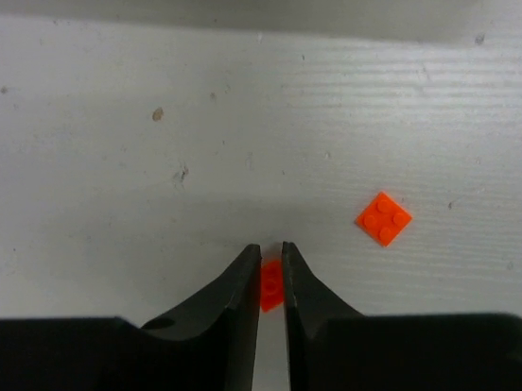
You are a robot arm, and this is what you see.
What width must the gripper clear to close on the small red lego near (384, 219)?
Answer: About 1.6 centimetres, judging by the image.
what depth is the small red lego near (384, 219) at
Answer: Looks like 14.7 centimetres.
